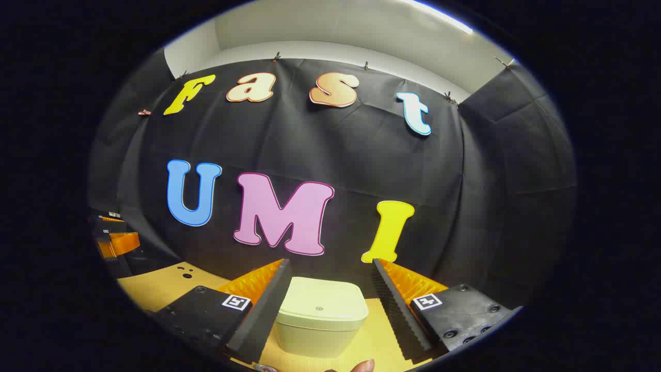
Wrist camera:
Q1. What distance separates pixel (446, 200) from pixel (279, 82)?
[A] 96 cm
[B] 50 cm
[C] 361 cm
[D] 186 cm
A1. A

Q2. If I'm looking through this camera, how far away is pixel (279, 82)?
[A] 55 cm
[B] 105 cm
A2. A

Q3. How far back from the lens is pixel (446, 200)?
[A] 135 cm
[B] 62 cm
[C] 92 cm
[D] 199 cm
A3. B

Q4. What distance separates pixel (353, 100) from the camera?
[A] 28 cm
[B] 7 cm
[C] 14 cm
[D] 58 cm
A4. D

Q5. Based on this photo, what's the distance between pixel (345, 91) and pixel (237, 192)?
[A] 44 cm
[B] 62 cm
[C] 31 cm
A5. B

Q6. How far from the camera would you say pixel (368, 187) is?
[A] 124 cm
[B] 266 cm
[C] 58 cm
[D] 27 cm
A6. C

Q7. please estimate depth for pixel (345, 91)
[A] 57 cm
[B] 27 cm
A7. A

